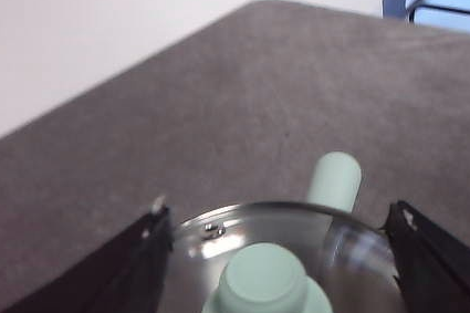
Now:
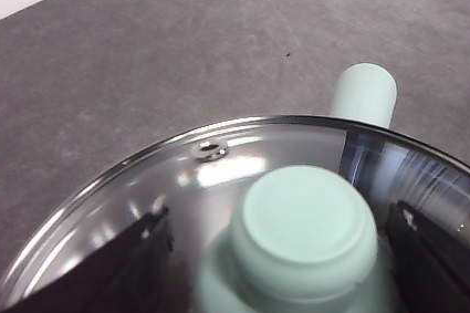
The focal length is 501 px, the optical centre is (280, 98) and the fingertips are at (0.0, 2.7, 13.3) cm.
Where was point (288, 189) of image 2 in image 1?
[253, 258]
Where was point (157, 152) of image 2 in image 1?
[175, 232]
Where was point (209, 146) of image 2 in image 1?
[211, 228]
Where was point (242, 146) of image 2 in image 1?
[235, 226]
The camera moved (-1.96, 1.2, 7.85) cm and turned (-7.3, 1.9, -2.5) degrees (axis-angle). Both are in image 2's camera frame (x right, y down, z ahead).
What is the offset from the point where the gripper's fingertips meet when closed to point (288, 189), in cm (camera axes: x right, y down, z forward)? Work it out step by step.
In image 1: (253, 258)
Lens distortion: small
With the camera's turn undone = (253, 258) rotated by (7.3, -1.9, 2.5) degrees = (232, 189)
Disparity in x = 232 - 288 = -56 px
Pixels from centre = 232 - 280 = -48 px
Depth = (focal length * move right - pixels from centre * move ahead) / disparity = (501 * (-1.96) - (-48) * 7.85) / (-56) = (-981.96 - (-376.8)) / (-56) = -605.16 / (-56) = 10.8 cm
Right of the camera = (x - centre x) * depth / focal length = (288 - 280) * 10.8 / 501 = 0.2 cm
Down from the camera = (y - centre y) * depth / focal length = (189 - 98) * 10.8 / 501 = 2.0 cm
From the fingertips = (right, down, depth) - fingertips = (0.2, 2.0, 10.8) - (0.0, 2.7, 13.3) = (0.2, -0.7, -2.5) cm
Would the fingertips close on that exact spot? maybe
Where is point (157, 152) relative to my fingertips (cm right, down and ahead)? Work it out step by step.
In image 1: (175, 232)
Lens distortion: small
With the camera's turn undone = (175, 232) rotated by (7.3, -1.9, 2.5) degrees = (156, 161)
Disparity in y = 161 - 152 = 9 px, too small to triangulate
Depth: about 16.3 cm
Right of the camera = (x - centre x) * depth / focal length = (157 - 280) * 16.3 / 501 = -4.0 cm
Down from the camera = (y - centre y) * depth / focal length = (152 - 98) * 16.3 / 501 = 1.8 cm
From the fingertips = (right, down, depth) - fingertips = (-4.0, 1.8, 16.3) - (0.0, 2.7, 13.3) = (-4.0, -0.9, 3.0) cm
Would the fingertips close on that exact spot? no
